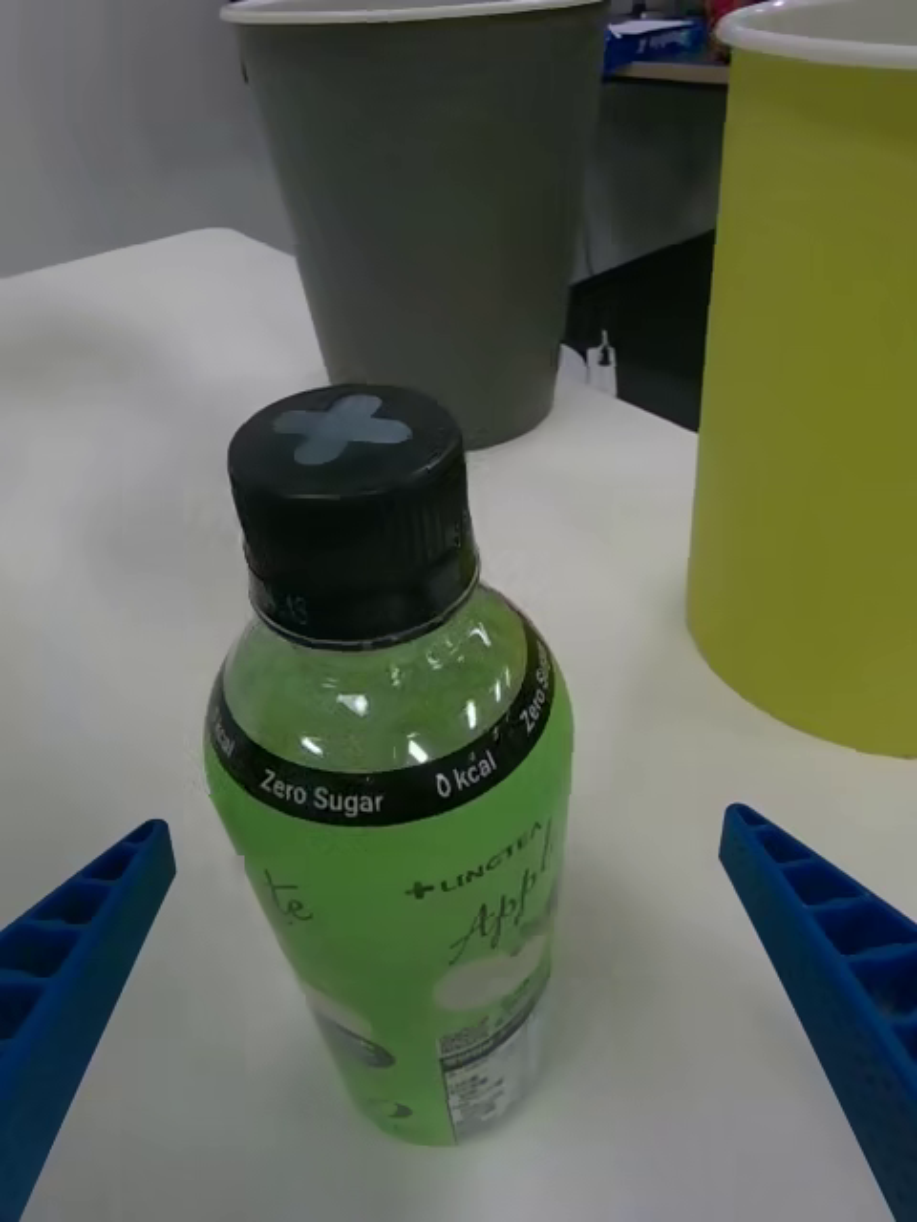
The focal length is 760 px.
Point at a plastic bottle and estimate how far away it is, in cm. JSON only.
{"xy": [383, 764], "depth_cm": 10.3}
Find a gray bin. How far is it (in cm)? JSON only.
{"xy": [430, 210], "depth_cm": 37.7}
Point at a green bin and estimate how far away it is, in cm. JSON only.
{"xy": [812, 382], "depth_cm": 22.3}
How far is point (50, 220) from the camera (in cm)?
150.5
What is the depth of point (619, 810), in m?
0.288
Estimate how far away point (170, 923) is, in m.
0.262
